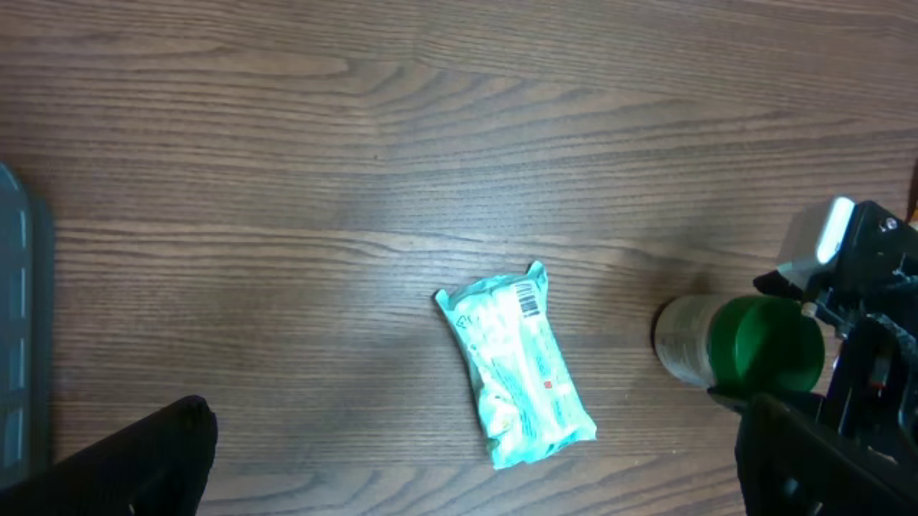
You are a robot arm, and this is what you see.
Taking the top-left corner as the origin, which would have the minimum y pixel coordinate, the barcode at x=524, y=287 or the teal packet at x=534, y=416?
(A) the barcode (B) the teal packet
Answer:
(A)
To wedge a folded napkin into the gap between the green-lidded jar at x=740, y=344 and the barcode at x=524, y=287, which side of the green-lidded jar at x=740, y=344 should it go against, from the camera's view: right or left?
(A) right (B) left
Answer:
(B)
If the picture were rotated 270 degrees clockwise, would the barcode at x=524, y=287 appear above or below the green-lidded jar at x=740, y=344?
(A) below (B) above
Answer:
(A)
